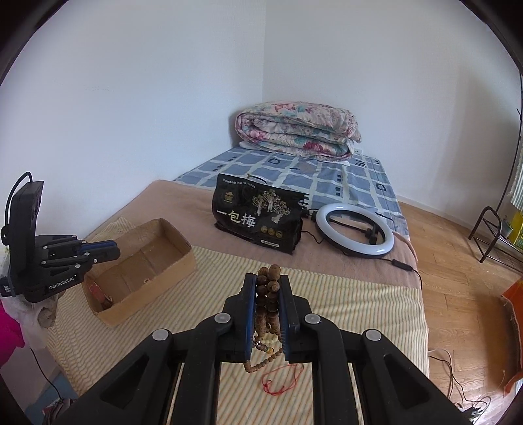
For this image, determine the depth of the floral quilt.
Along the camera's viewing axis, the floral quilt is 39.9 in out.
I'm wondering whether the black snack bag is less wide than 7 in.
Yes.
how far away is the black snack bag from the camera in this shot
The photo places the black snack bag at a depth of 18.9 in.
Estimate how far from the lens the blue checked sheet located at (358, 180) is.
Relative to the camera, the blue checked sheet sits at a depth of 36.8 in.
